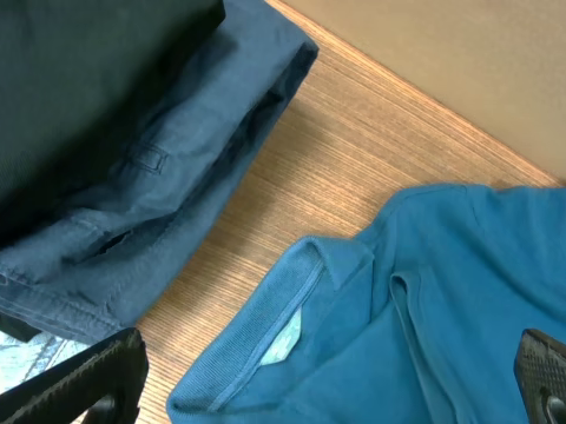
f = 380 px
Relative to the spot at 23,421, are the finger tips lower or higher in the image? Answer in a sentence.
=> The finger tips are higher in the image.
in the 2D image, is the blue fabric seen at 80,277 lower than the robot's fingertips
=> No.
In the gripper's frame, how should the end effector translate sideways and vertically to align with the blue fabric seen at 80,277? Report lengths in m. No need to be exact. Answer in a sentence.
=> It's 0.14m left and 0.05m down.
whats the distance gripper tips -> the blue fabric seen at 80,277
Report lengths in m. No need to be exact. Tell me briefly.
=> 0.18m in a straight line.
